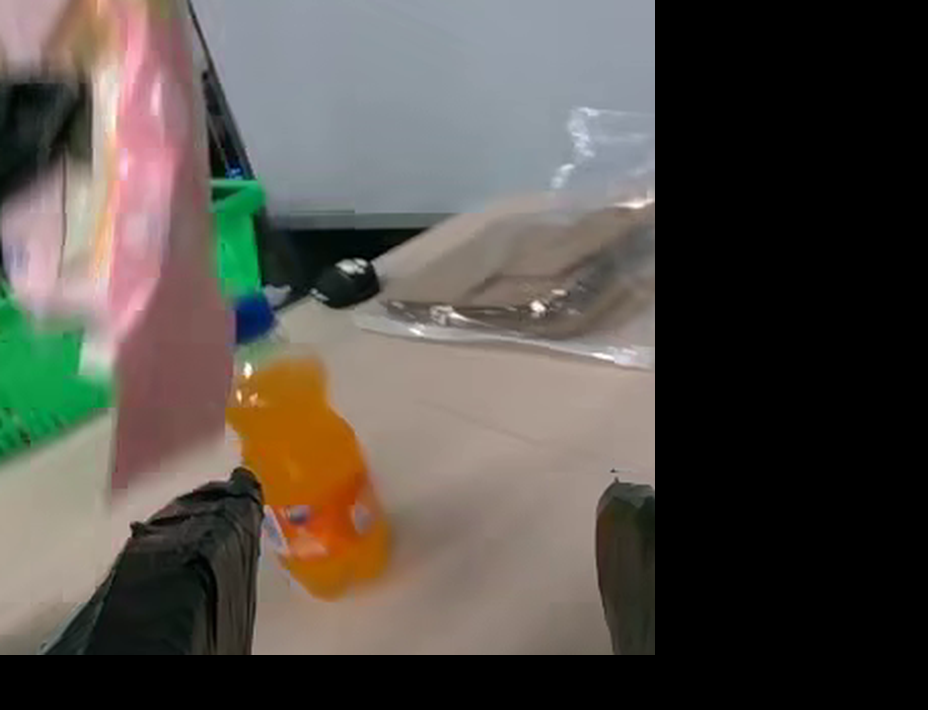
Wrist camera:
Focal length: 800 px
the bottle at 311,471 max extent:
0.142m
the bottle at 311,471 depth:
0.355m
